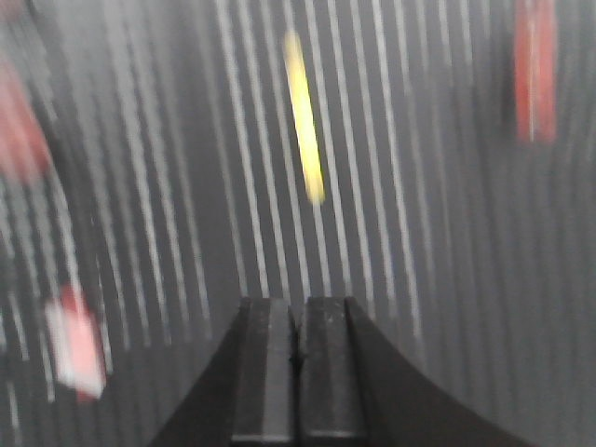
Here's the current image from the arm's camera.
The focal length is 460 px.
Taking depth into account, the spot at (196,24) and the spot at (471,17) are 8 in apart.
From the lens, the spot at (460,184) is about 14 in away.
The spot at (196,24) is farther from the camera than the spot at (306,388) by 11 in.
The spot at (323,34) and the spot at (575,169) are 9 in apart.
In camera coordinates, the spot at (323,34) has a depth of 14 in.
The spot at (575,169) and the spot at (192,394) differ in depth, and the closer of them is the spot at (192,394).
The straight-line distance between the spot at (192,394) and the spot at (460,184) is 13 in.
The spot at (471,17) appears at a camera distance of 14 in.
